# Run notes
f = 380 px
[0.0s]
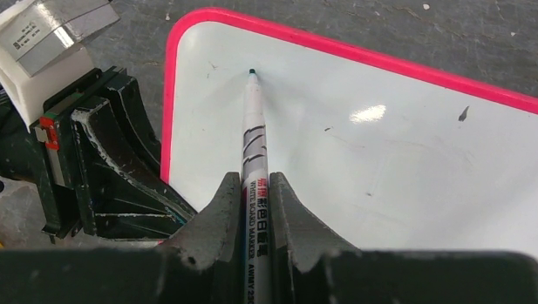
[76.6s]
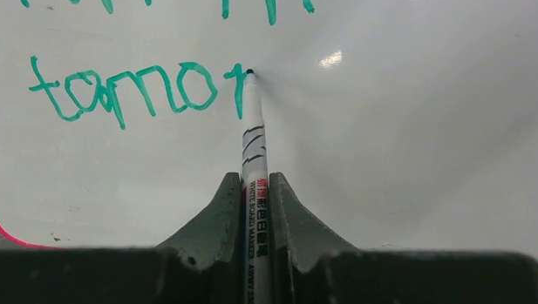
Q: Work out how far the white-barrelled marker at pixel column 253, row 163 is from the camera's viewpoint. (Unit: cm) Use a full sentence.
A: The white-barrelled marker at pixel column 253, row 163 is at a depth of 14 centimeters.
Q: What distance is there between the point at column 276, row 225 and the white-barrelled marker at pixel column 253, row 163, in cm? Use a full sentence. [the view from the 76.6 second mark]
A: The real-world distance between the point at column 276, row 225 and the white-barrelled marker at pixel column 253, row 163 is approximately 4 centimeters.
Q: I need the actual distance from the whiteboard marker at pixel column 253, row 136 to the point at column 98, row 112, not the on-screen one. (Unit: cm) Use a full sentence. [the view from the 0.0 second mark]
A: In the real scene, the whiteboard marker at pixel column 253, row 136 and the point at column 98, row 112 are separated by 10 centimeters, point to point.
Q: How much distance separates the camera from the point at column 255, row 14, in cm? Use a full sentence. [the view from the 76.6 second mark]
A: The picture puts the point at column 255, row 14 at a depth of 16 centimeters.
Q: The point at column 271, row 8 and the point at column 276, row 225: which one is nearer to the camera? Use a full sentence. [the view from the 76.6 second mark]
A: Of the point at column 271, row 8 and the point at column 276, row 225, the lower depth value goes to the point at column 276, row 225.
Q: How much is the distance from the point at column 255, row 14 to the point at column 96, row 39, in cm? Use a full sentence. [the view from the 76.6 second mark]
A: A straight line from the point at column 255, row 14 to the point at column 96, row 39 would be 8 centimeters long.
